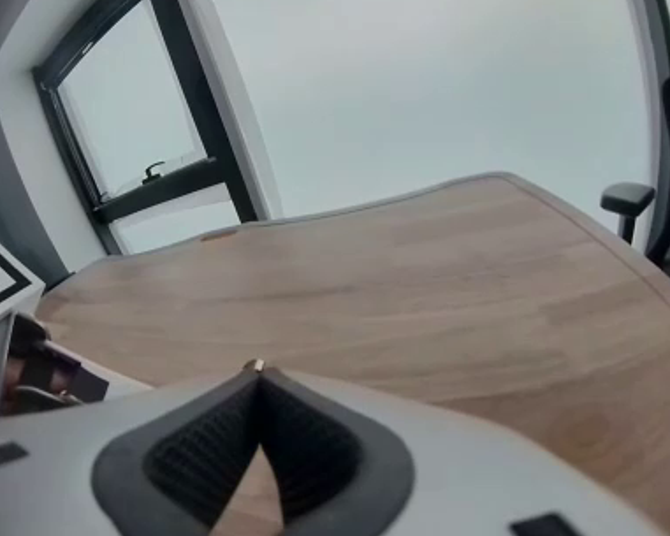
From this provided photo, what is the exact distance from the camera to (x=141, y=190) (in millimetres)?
937

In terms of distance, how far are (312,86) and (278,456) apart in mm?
931

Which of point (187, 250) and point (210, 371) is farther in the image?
point (187, 250)

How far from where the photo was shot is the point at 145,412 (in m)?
0.062

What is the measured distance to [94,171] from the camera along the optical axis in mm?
921

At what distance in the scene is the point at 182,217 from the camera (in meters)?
1.007

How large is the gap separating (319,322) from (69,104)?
1583 mm

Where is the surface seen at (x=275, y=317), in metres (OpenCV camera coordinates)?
(-0.069, 0.060, 0.310)

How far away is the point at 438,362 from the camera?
0.217m

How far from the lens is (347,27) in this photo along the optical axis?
645 millimetres

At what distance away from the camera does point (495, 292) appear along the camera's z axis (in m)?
0.267

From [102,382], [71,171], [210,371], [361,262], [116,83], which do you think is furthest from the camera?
[71,171]

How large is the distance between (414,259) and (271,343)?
0.206 metres

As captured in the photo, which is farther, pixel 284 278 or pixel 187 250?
pixel 187 250

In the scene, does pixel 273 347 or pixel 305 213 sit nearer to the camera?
pixel 273 347

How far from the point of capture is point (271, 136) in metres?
0.847

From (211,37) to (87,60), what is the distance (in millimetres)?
672

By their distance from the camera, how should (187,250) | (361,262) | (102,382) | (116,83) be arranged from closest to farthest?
(102,382), (361,262), (187,250), (116,83)

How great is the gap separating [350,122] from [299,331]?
760 mm

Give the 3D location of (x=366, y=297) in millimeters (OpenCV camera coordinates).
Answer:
(36, 33, 308)

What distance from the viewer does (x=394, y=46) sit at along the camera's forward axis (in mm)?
673

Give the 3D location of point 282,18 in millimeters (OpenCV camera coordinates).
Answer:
(-114, -796, 629)

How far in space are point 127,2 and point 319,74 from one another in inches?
32.40
